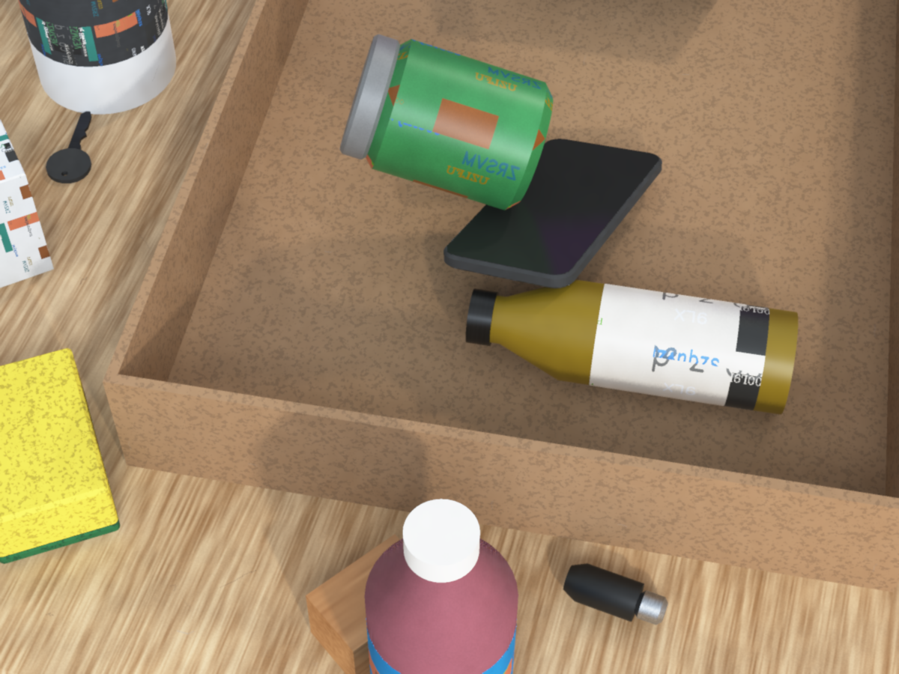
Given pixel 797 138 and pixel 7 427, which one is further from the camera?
pixel 797 138

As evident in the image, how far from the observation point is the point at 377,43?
2.779ft

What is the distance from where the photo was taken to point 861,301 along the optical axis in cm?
89.8

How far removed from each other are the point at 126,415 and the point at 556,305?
0.750ft

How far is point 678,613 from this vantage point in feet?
2.56

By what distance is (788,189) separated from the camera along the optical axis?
95.2 cm

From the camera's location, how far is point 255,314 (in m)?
0.89

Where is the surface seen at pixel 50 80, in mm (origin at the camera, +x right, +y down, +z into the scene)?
(-250, -161, 985)

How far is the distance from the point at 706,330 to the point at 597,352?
0.188 feet

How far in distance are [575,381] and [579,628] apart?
0.14 meters

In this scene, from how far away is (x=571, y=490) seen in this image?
2.526ft

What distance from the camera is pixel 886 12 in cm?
105.1

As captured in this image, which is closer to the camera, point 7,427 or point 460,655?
point 460,655

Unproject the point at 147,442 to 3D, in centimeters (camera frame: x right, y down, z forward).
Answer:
(-15.5, 5.4, 80.9)

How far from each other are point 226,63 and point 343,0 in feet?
0.31

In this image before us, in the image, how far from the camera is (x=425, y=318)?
889 mm

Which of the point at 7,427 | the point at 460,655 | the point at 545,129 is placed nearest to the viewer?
the point at 460,655
